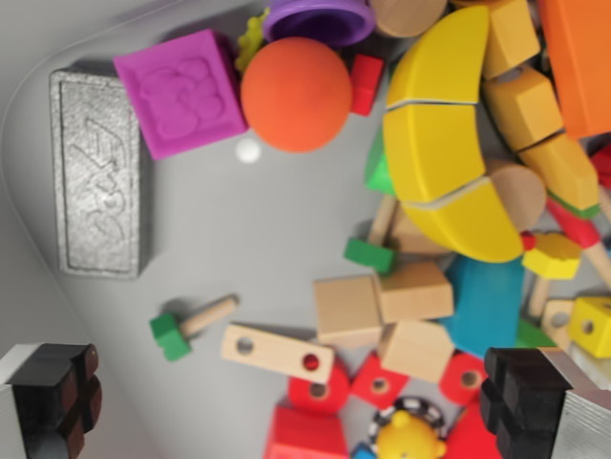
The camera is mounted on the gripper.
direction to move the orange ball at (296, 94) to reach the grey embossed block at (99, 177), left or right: left
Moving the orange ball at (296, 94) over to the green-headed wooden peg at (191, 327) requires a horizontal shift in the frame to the left.
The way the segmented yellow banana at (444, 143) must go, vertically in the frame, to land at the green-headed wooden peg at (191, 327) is down.
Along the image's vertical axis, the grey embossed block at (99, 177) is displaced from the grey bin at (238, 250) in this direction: up.
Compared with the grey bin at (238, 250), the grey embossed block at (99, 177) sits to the left in the photo.
